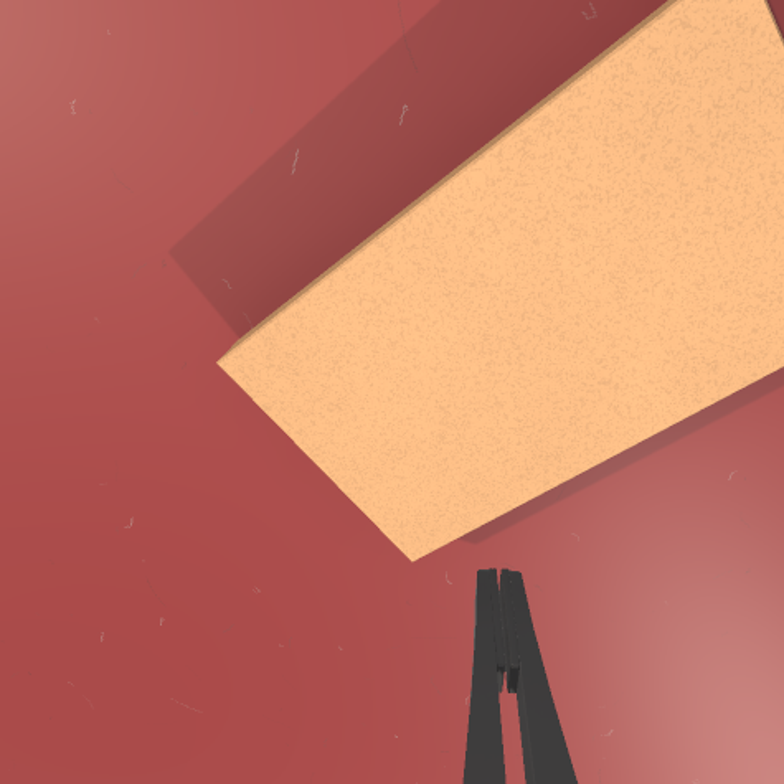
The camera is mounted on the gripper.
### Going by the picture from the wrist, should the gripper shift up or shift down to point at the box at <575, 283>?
up

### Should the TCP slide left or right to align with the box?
right

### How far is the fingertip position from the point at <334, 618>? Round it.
20 cm

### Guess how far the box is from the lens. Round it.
18 cm

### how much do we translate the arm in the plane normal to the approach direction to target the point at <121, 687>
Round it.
left: 19 cm, down: 21 cm

